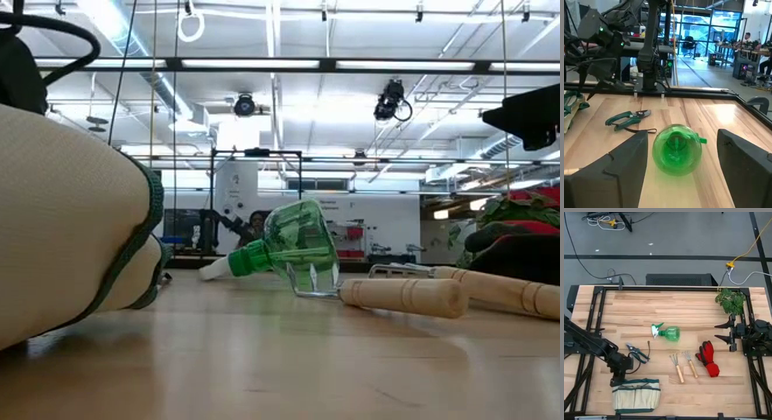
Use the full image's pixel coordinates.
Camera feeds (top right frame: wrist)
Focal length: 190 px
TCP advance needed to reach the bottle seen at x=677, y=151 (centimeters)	20.4
